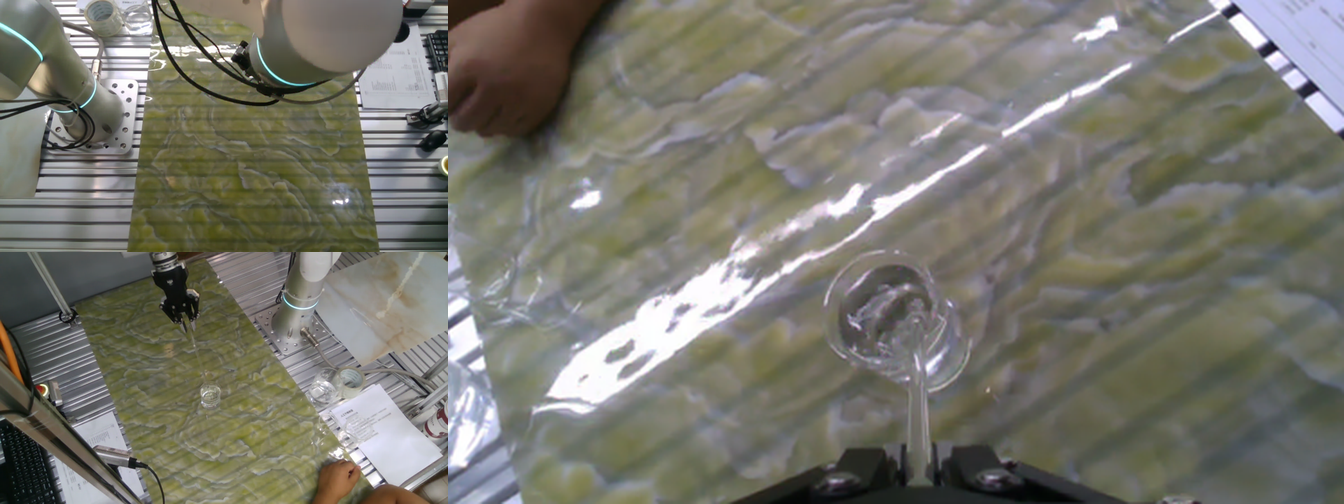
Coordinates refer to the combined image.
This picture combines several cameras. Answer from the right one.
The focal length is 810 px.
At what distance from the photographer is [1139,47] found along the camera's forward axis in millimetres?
565

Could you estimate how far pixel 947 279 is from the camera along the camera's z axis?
55.2 centimetres

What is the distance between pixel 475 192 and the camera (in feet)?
2.369

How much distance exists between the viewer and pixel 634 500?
0.571m

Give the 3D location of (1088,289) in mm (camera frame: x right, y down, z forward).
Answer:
(123, 24, 518)

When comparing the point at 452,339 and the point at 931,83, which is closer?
the point at 931,83

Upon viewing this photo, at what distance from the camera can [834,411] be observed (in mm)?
546

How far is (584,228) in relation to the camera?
670 millimetres

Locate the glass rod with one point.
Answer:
(916, 390)

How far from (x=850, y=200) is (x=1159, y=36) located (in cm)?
25.0

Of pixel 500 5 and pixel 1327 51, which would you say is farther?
pixel 500 5

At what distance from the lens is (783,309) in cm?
58.5

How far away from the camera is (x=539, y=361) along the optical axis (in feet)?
2.091

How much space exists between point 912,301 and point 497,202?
39.8 cm

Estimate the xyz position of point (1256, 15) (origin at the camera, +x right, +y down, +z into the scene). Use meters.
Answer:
(0.247, -0.162, 0.546)

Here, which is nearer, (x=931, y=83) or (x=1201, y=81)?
(x=1201, y=81)

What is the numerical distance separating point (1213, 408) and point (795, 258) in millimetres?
300

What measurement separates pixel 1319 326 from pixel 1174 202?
11.4 centimetres
